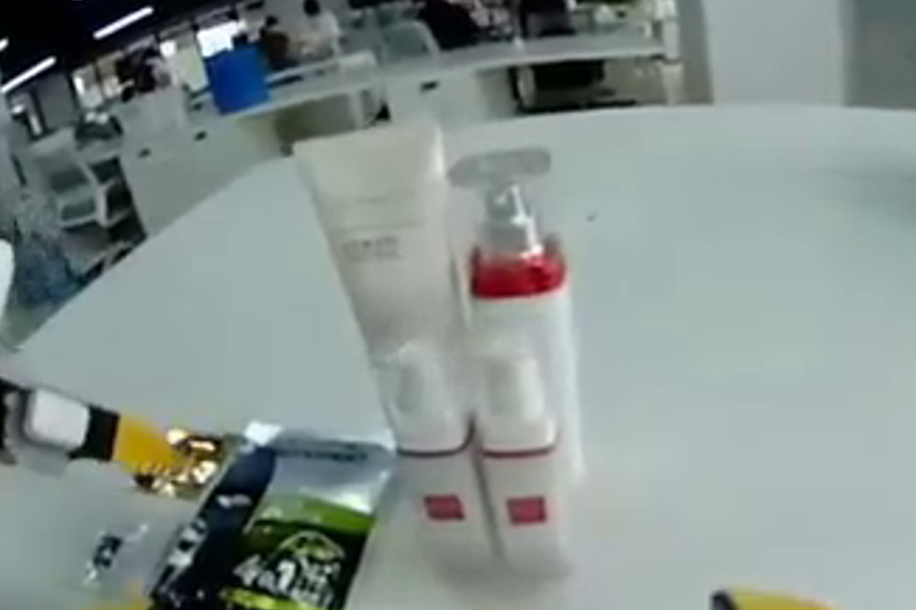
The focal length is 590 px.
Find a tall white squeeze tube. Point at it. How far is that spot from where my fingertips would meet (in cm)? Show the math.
Where the fingertips would meet: pixel (485, 585), depth: about 12.8 cm
Tall white squeeze tube: pixel (375, 181), depth: about 21.8 cm
Ahead = object depth - fingertip depth = 21.8 - 12.8 = 9.0 cm
Right of the fingertips: about -3.5 cm
Down from the fingertips: about -11.8 cm
Distance = sqrt(ahead^2 + right^2 + down^2) = sqrt(9.0^2 + (-3.5)^2 + (-11.8)^2) = 15.2 cm
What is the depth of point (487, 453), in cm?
20.7
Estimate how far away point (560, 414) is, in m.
0.208
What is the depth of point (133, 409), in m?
0.441
